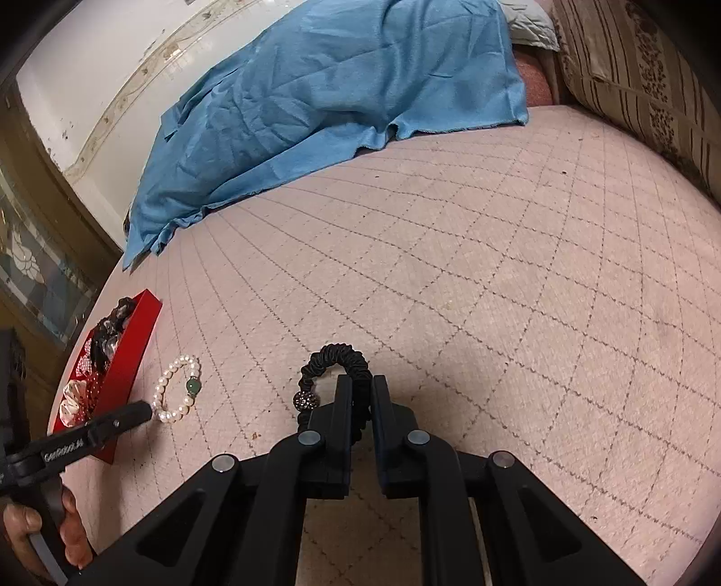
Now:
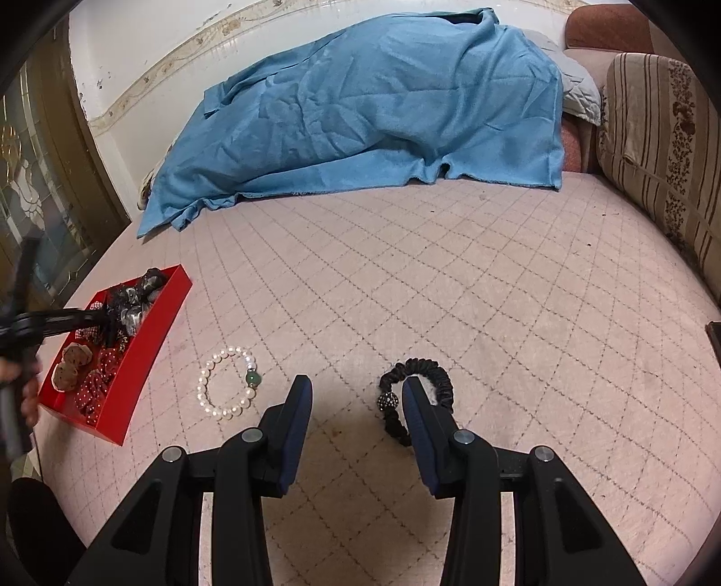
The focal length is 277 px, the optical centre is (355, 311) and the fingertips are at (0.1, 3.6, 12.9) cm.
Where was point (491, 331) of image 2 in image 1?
[431, 297]
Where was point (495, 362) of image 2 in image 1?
[432, 338]
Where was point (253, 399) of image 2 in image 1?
[193, 406]
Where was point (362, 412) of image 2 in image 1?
[281, 412]
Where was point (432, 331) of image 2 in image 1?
[360, 309]
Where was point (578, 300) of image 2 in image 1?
[553, 239]
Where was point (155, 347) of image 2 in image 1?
[132, 370]
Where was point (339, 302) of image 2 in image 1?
[273, 295]
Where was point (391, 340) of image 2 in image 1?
[316, 328]
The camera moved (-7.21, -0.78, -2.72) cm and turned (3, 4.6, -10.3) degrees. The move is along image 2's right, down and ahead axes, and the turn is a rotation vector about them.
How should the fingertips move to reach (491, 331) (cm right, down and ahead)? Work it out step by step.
Same point in image 1: (431, 297)
Lens distortion: too large to triangulate
Estimated depth ~ 19.6 cm
Right of the camera ~ 10.6 cm
Down from the camera ~ 1.5 cm
Offset = (right, down, depth) - fingertips = (10.6, 1.5, 19.6) - (0.1, 3.6, 12.9) = (10.5, -2.1, 6.7) cm
Would closing now pinch that exact spot? no
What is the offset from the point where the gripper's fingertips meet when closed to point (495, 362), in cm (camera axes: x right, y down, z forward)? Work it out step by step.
Same point in image 1: (432, 338)
Lens distortion: too large to triangulate
Estimated depth ~ 17.7 cm
Right of the camera ~ 10.0 cm
Down from the camera ~ 3.7 cm
Offset = (right, down, depth) - fingertips = (10.0, 3.7, 17.7) - (0.1, 3.6, 12.9) = (9.9, 0.1, 4.8) cm
Would closing now pinch that exact spot? no
